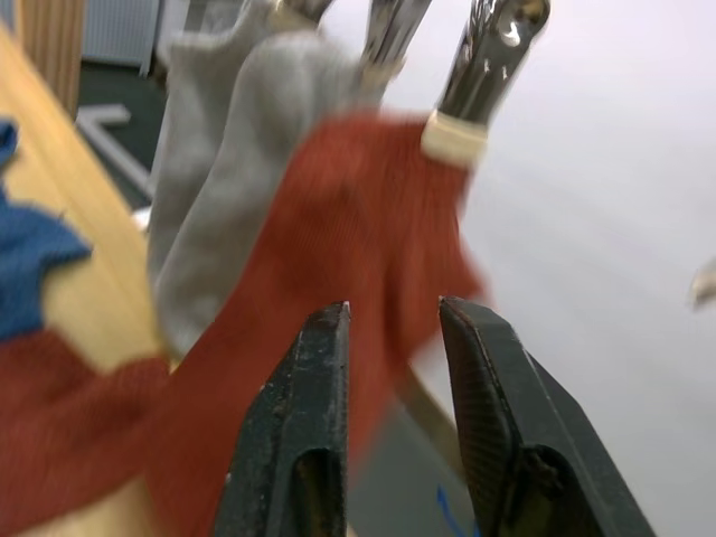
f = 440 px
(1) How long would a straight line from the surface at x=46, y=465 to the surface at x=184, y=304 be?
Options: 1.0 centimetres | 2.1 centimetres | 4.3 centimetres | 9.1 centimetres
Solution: 9.1 centimetres
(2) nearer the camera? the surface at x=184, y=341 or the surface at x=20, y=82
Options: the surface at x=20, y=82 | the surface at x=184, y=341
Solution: the surface at x=184, y=341
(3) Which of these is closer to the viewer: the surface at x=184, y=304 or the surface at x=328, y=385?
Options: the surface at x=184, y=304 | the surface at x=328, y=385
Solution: the surface at x=328, y=385
